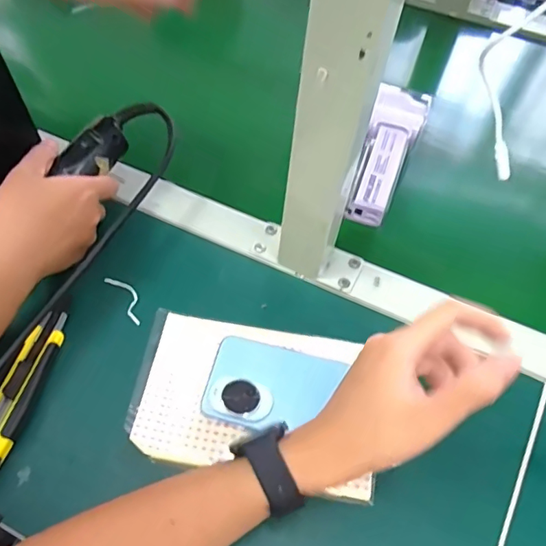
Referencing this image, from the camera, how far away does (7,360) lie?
0.363 meters

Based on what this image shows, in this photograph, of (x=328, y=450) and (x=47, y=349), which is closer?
(x=328, y=450)

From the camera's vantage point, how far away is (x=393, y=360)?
304 millimetres

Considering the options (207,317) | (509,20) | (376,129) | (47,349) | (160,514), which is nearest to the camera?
(160,514)

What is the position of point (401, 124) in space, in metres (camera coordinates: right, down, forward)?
(0.124, -0.139, 0.540)

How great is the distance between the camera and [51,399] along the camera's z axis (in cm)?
37.9

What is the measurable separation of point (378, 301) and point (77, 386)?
0.890 ft

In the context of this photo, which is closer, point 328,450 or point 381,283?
point 328,450

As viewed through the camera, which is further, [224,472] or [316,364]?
[316,364]

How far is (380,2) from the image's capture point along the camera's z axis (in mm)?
275

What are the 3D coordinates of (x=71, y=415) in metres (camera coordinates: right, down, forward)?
(-0.165, 0.118, 0.379)

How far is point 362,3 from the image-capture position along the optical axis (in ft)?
0.905

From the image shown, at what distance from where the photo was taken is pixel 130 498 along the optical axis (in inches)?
11.57

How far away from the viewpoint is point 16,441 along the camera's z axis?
1.154 ft

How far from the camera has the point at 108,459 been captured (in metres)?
0.377

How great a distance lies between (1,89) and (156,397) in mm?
276

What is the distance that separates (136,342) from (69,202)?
12.6 cm

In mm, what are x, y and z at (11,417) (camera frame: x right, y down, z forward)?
(-203, 112, 354)

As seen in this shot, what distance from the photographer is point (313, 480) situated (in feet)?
0.963

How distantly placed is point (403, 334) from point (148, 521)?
19.4 cm

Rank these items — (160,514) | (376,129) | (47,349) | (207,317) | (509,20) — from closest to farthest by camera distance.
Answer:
(160,514) → (47,349) → (207,317) → (376,129) → (509,20)

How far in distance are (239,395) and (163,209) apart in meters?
0.208

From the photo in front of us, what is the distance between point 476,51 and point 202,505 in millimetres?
754
